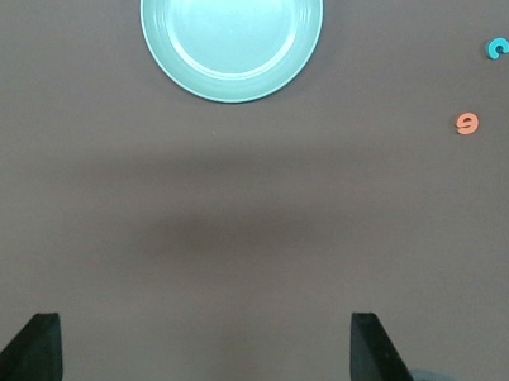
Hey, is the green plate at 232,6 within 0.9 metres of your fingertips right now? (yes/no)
Yes

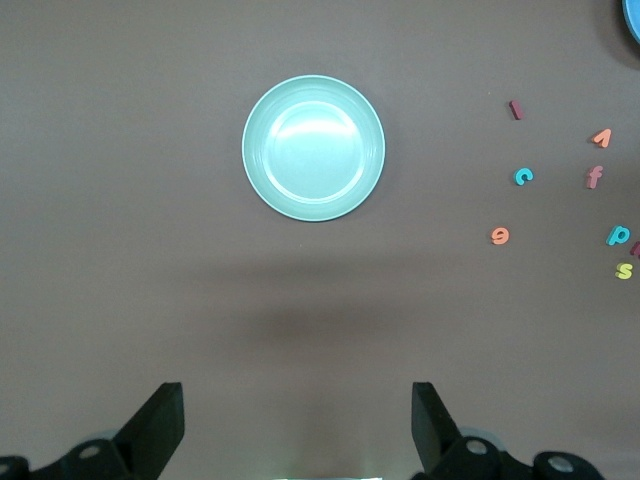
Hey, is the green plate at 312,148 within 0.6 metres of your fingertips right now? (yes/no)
Yes

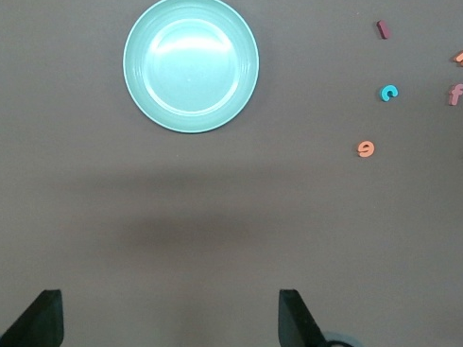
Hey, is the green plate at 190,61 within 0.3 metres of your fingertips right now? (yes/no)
No

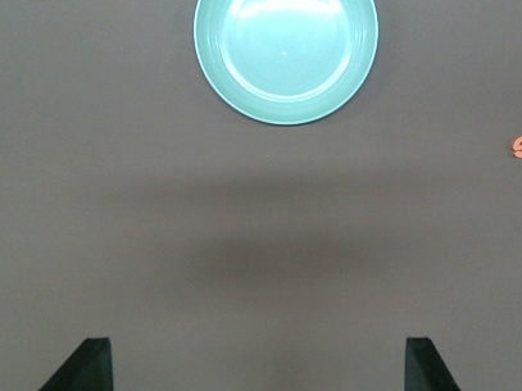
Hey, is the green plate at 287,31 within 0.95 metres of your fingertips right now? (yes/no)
Yes

